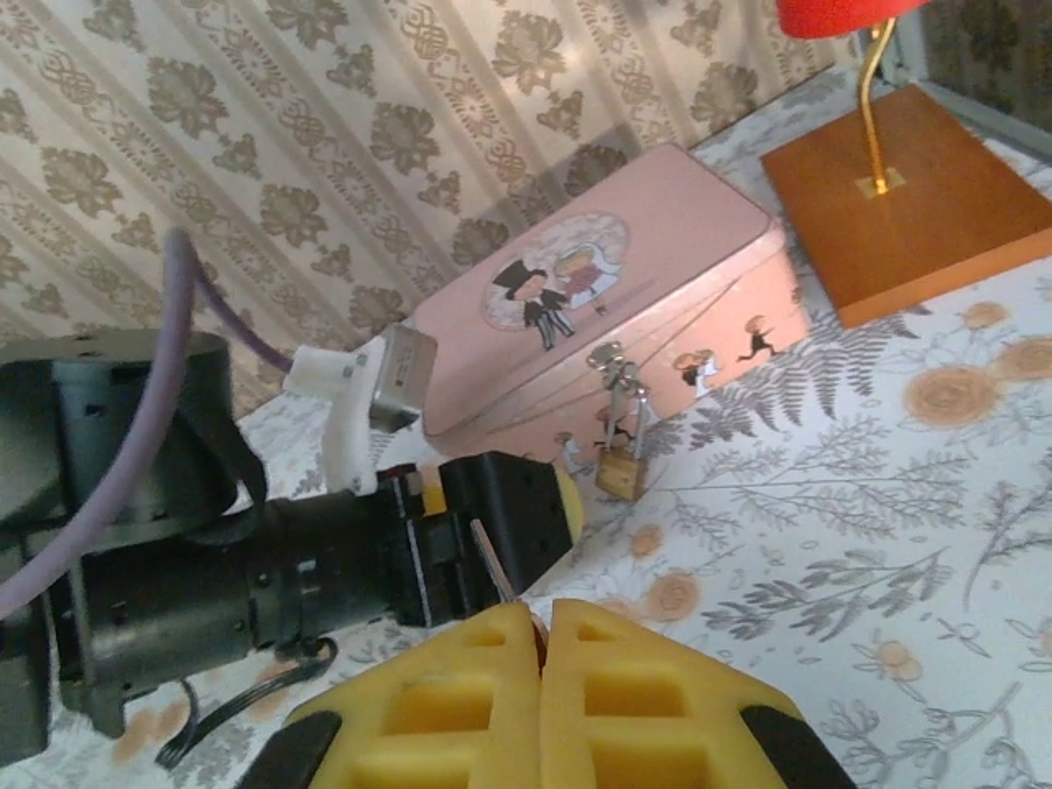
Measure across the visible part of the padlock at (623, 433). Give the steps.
Actual size ≈ 7.2 cm
Opposite edges: (620, 496), (626, 376)
Size in the image = sqrt((626 - 620)^2 + (496 - 376)^2) = 120 px
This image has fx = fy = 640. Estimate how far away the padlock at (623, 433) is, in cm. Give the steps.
Depth = focal length * actual size / size in the image = 640 * 7.2 / 120 = 38.4 cm
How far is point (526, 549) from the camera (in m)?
0.261
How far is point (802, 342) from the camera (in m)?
0.400
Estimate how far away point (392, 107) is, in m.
0.596
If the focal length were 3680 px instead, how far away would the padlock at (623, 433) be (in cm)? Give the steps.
Depth = focal length * actual size / size in the image = 3680 * 7.2 / 120 = 220.8 cm
